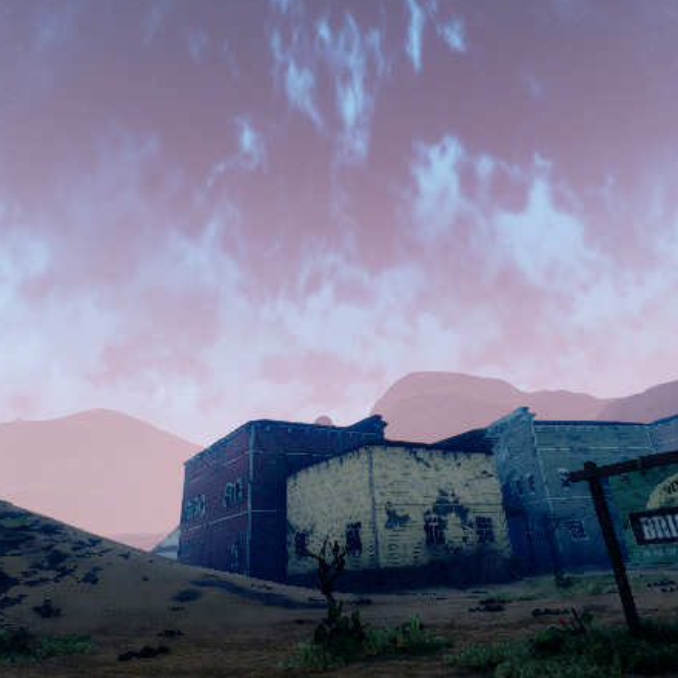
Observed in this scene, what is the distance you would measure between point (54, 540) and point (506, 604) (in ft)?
53.2

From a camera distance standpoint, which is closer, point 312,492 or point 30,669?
point 30,669

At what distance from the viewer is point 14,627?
12.5 metres

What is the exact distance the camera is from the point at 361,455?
28046 mm

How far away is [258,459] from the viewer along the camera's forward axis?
3618 cm

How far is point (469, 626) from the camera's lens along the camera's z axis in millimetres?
9373

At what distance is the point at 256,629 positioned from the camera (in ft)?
39.1

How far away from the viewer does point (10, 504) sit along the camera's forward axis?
22.1 metres

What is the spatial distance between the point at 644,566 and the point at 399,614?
80.7 ft

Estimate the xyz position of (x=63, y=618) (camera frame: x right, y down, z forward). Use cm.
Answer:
(-702, 716, 1348)

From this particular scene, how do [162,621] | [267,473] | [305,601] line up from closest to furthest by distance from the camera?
[162,621], [305,601], [267,473]

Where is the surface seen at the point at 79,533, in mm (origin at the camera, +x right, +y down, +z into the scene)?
(-10480, 7888, 21096)

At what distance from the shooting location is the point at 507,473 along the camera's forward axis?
46.8m

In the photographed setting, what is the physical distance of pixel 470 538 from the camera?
28.9 m

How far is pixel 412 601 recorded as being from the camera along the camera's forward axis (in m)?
16.1

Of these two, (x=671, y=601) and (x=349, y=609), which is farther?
(x=349, y=609)

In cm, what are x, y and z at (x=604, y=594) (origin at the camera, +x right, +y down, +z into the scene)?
(724, 691, 1346)

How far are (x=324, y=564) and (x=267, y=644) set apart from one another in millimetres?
3552

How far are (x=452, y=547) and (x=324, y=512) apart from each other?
302 inches

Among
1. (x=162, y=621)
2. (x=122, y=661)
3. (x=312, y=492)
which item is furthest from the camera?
(x=312, y=492)

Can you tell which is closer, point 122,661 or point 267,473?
point 122,661

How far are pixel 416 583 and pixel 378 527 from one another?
3.50 meters

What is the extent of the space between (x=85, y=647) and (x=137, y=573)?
8069 millimetres
